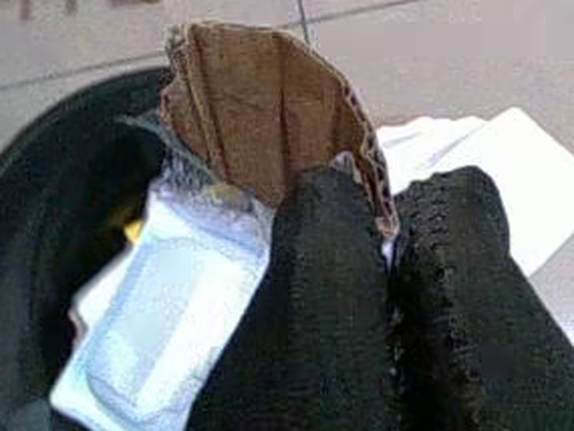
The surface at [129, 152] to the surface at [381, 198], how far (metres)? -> Around 0.460 m.
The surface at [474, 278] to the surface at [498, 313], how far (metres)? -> Around 0.004 m.
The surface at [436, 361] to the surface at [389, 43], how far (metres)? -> Around 0.685 m.
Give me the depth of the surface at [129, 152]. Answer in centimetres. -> 55.0 cm from the camera.
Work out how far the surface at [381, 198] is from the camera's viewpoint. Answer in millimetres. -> It's 107 mm away.
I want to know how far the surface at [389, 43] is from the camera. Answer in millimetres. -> The camera is 724 mm from the surface at [389, 43].
